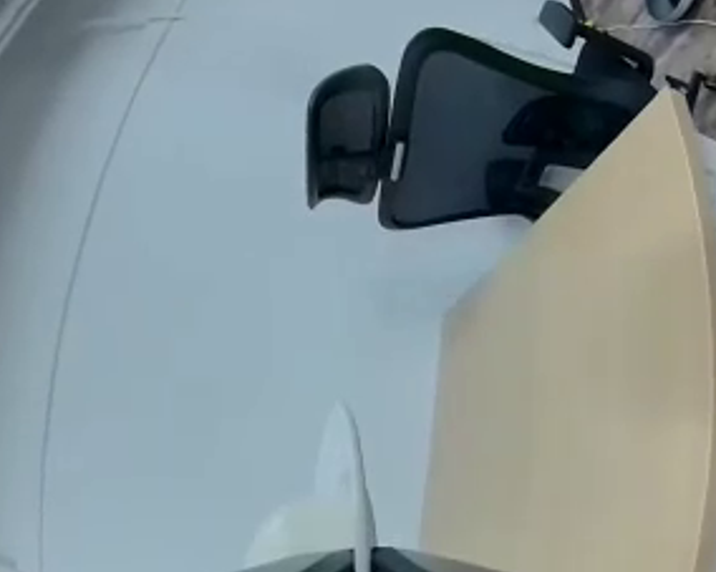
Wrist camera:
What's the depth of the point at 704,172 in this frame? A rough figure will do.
0.3 meters
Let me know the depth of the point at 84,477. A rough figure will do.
1.0 meters
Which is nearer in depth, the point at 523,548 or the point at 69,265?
the point at 523,548
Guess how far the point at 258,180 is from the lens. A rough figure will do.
1.4 meters
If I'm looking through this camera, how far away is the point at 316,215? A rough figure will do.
1.3 meters
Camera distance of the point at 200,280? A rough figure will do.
1.3 meters
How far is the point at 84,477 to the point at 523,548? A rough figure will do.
1.3 meters
